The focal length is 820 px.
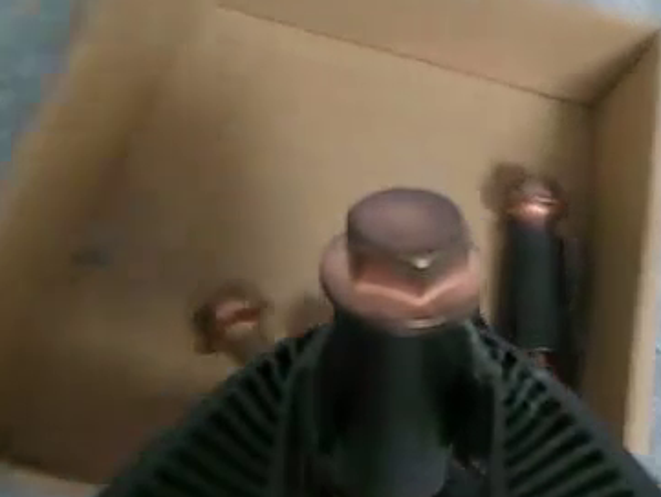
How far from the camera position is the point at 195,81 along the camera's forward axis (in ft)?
0.866

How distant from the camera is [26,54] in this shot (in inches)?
10.53

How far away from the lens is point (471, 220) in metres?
0.251

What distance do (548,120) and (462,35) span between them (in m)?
0.042

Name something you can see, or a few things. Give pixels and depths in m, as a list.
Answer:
- hex-flanged bolt [401, 255]: 0.096 m
- smooth black sleeve [387, 428]: 0.111 m

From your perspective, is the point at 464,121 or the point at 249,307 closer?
the point at 249,307

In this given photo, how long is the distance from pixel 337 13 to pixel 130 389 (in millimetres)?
126

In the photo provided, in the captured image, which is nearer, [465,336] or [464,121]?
[465,336]

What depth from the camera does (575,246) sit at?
24.0cm

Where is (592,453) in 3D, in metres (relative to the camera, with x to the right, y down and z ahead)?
(0.030, 0.024, 0.094)

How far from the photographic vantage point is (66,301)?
0.770 ft

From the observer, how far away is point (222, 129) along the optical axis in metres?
0.258

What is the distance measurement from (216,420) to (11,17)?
21.2 cm

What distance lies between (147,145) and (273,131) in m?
0.037

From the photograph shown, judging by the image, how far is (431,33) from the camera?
25.5 centimetres

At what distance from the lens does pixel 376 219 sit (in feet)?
0.329

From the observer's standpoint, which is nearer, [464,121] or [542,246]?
[542,246]

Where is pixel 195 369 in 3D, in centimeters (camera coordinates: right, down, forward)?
(-3.6, 3.2, 23.0)
